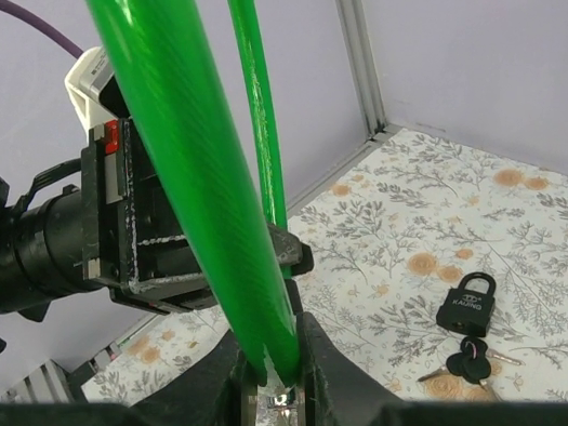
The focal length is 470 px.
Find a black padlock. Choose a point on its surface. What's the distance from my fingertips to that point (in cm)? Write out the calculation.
Where the fingertips would meet: at (276, 322), depth ≈ 14.9 cm
Black padlock: at (464, 313), depth ≈ 53.1 cm
Forward = object depth - fingertip depth = 53.1 - 14.9 = 38.2 cm
Right of the fingertips ≈ 21.2 cm
Down from the fingertips ≈ 3.7 cm
Distance = sqrt(forward^2 + right^2 + down^2) = sqrt(38.2^2 + 21.2^2 + 3.7^2) = 43.8 cm
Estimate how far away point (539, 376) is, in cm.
48.4
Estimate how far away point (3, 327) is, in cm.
67.9
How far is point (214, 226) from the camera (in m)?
0.08
